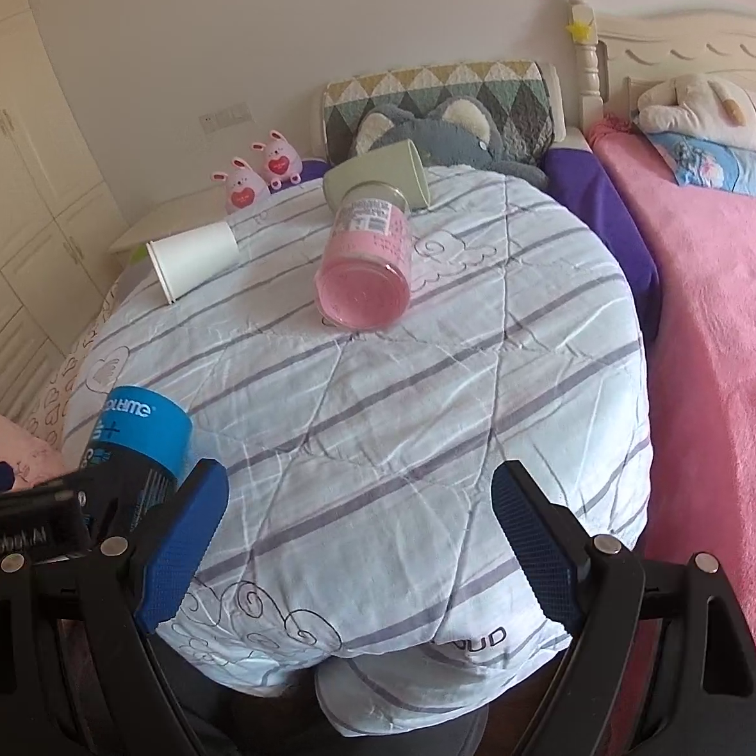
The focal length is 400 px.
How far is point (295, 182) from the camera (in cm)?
97.9
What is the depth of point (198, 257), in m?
0.382
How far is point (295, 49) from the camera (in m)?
1.033
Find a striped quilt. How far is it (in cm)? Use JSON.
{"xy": [360, 557], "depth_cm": 17.5}
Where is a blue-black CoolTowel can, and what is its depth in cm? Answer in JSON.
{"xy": [143, 433], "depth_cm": 20.5}
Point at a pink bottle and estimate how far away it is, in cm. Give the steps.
Position in the image: (364, 277)
Endpoints: (323, 256), (410, 258)
Apparent size = √((410 - 323)² + (258 - 256)²) = 87 px
Real size ≈ 6.0 cm
Depth = focal length · real size / apparent size = 400 · 6.0 / 87 = 27.6 cm
